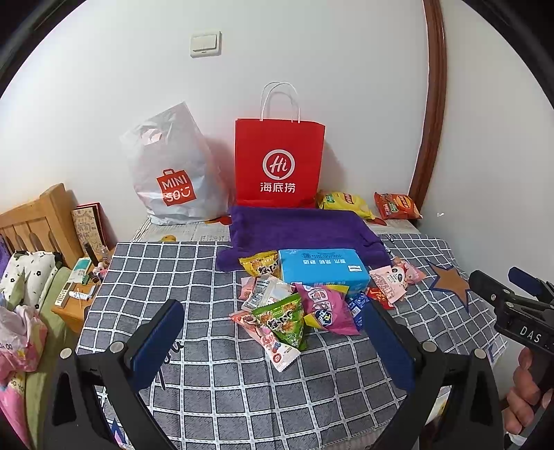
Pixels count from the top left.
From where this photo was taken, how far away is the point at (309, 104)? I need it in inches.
21.0 inches
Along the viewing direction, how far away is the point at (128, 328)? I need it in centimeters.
27.0 centimeters
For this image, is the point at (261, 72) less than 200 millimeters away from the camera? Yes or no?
No
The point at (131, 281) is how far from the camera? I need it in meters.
0.356 meters
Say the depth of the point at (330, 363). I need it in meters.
0.258 meters
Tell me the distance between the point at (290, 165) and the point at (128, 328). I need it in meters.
0.517 meters
